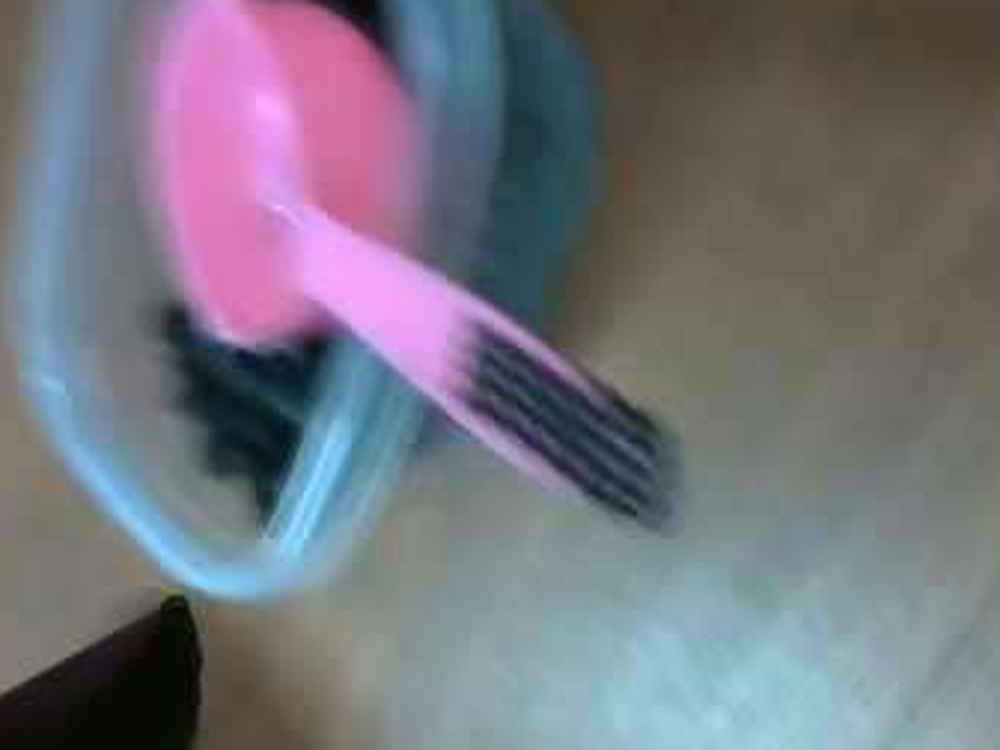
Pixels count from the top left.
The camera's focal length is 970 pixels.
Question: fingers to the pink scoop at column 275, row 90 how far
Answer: Approximately 13.6 cm.

